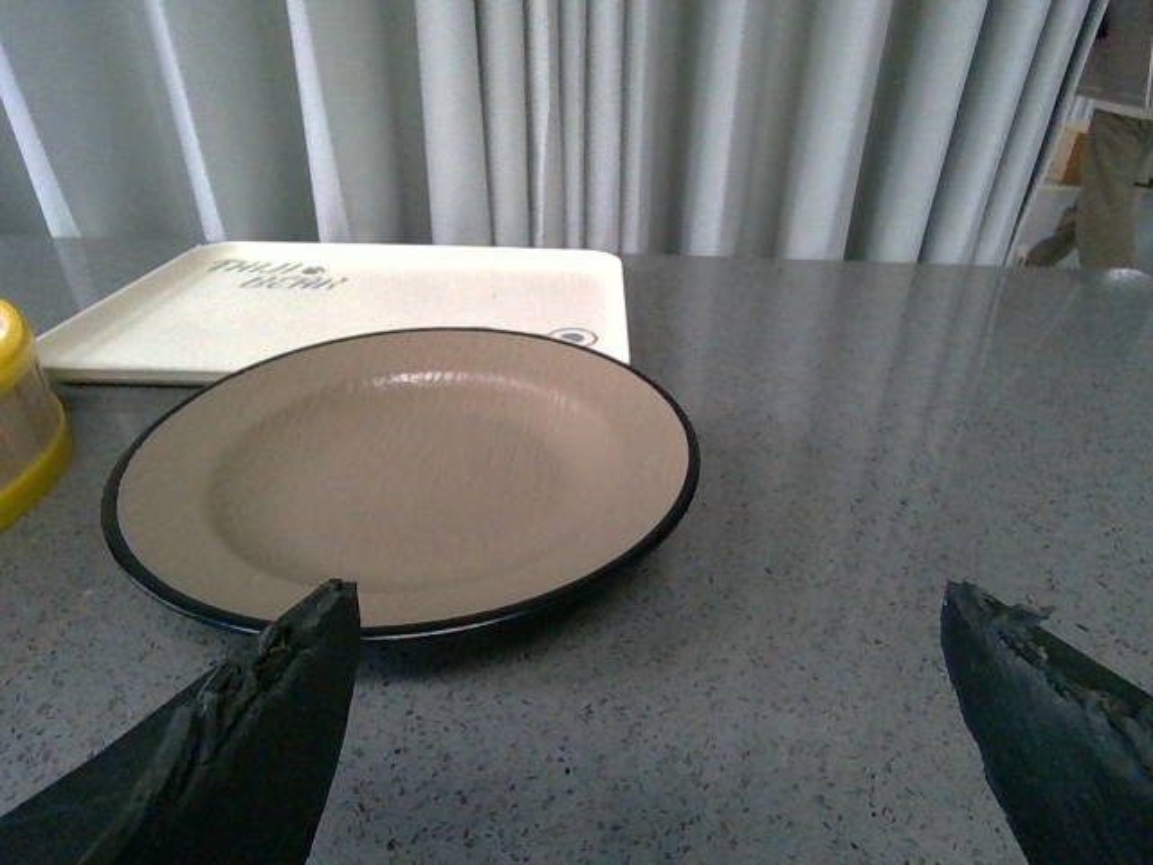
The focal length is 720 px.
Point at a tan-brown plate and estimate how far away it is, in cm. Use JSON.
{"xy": [465, 473], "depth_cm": 32.1}
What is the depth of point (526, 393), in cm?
35.9
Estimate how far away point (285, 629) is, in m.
0.084
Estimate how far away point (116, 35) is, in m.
0.652
